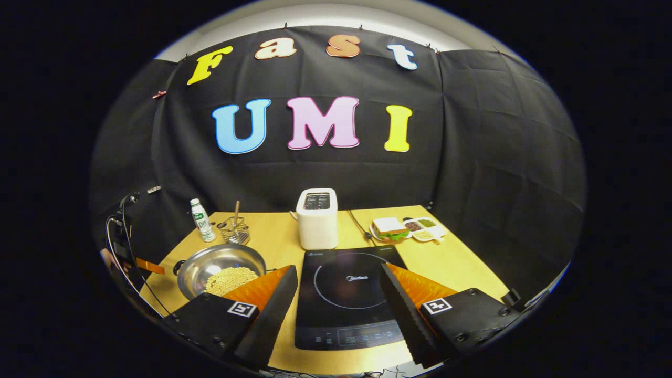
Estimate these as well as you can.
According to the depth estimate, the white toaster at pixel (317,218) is 484 mm from the camera.
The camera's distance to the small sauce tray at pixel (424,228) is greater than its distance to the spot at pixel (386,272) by 476 mm.
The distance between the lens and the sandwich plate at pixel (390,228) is 569 mm.
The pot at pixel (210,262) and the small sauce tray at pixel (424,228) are 785 mm apart.
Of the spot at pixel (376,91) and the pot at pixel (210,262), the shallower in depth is the pot at pixel (210,262).
